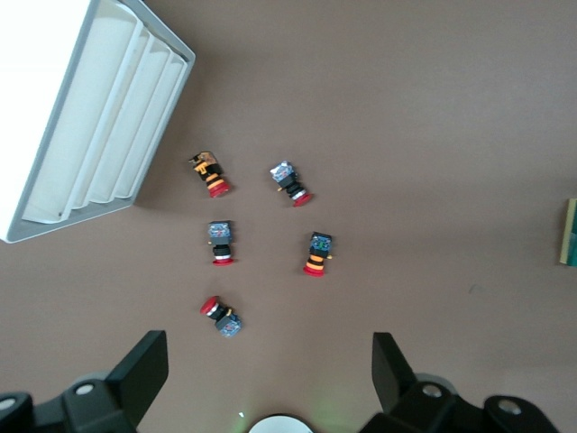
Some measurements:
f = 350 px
Which of pixel [532, 161] and pixel [266, 393] is the camera farther from? -> Looks like pixel [266, 393].
ok so pixel [147, 170] and pixel [159, 88], which one is further away from the camera in this shot -> Pixel [147, 170] is deeper.
Need depth of the red push-buttons @ [210, 305] from the camera. -> That's 644 mm.
Could you estimate how far pixel [295, 62] is from the camera? -> 583 mm or so.
Distance of pixel [435, 170] from the lens? -> It's 614 mm away.
please estimate depth for pixel [343, 141] -> 607 mm.
How distant is the red push-buttons @ [210, 305] from pixel [147, 170]? -> Straight line: 268 mm.
